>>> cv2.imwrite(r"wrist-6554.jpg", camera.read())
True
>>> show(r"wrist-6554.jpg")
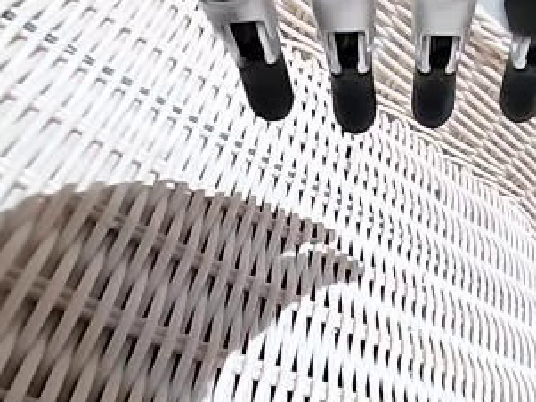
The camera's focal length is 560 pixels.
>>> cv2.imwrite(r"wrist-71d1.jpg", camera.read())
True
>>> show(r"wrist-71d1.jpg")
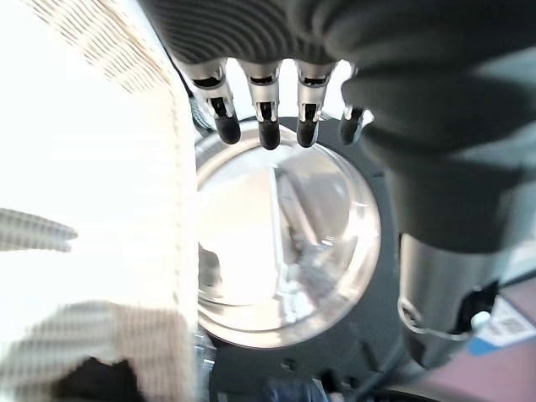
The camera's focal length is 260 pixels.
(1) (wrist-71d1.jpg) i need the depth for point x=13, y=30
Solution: approximately 22.2 cm
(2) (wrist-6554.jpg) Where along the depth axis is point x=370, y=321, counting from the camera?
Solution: approximately 20.7 cm
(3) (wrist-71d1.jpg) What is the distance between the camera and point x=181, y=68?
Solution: approximately 9.4 cm
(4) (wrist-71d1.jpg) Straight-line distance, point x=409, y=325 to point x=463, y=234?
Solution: approximately 4.1 cm
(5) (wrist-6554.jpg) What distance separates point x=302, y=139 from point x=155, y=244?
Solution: approximately 9.4 cm
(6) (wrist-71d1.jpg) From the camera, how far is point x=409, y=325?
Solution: approximately 8.4 cm
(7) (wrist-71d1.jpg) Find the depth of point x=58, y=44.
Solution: approximately 25.9 cm
